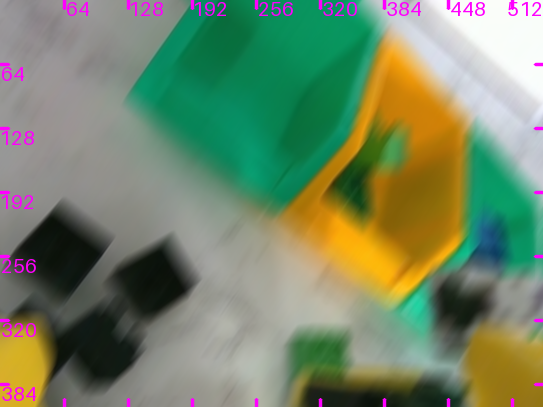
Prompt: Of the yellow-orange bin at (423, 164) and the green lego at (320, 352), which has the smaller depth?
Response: the green lego

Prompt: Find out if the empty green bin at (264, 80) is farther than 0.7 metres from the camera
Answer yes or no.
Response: no

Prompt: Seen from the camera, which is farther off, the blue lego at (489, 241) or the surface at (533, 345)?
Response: the blue lego at (489, 241)

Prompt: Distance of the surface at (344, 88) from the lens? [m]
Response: 0.301 metres

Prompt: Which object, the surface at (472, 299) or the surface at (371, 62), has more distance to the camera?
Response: the surface at (371, 62)

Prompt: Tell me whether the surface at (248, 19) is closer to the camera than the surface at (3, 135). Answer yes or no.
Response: no

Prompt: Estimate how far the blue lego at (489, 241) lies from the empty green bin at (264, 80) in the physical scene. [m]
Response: 0.235 metres

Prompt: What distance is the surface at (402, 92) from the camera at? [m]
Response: 0.367 metres

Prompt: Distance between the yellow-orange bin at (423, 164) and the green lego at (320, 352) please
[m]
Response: 0.214 metres

